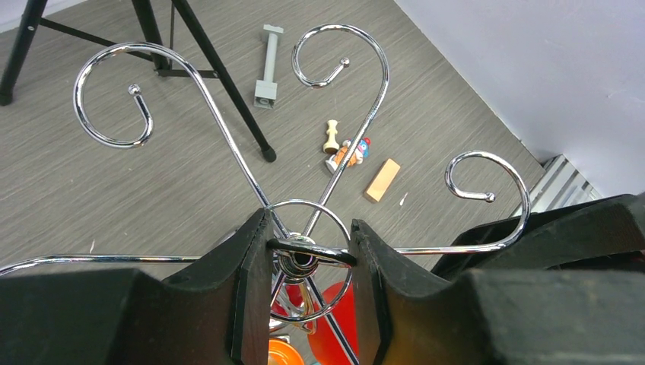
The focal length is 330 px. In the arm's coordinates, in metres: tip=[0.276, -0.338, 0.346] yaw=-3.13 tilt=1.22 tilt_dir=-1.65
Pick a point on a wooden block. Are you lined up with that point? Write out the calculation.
Wooden block: at (390, 167)
Where the gripper would land, going straight down: (260, 272)
Gap right in the picture ~ 0.198 m
Gap up in the picture ~ 0.168 m
Picture right, in the arm's axes = (cos(yaw), sin(yaw)) = (cos(-3.13), sin(-3.13)) = (-1.000, -0.012)
Picture up, in the arm's axes = (-sin(yaw), cos(yaw)) = (0.012, -1.000)
Move = gap right * picture right + gap up * picture up = 0.198 * (-1.000, -0.012) + 0.168 * (0.012, -1.000) = (-0.196, -0.170) m
Target = tip + move = (0.276, -0.338) + (-0.196, -0.170) = (0.080, -0.508) m
Length of the move = sqrt((-0.196)**2 + (-0.170)**2) = 0.259 m
Lined up (within 0.02 m)? 0.259 >= 0.02, so no
